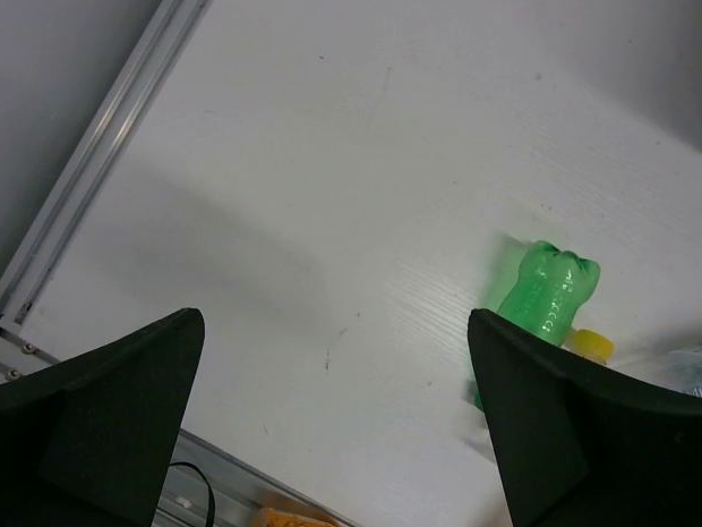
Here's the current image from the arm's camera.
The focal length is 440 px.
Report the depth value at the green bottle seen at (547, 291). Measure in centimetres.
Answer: It's about 36.3 cm away.
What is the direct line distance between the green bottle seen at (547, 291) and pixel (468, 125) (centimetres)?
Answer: My estimate is 17.4 cm.
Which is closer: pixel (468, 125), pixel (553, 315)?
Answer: That would be pixel (553, 315).
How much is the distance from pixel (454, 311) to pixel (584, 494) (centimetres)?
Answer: approx 34.4 cm
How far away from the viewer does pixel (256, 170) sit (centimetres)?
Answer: 41.6 cm, roughly.
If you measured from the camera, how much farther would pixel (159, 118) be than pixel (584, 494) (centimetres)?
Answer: Pixel (159, 118) sits 34.1 cm further back.
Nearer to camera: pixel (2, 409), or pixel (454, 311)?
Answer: Pixel (2, 409) sits closer.
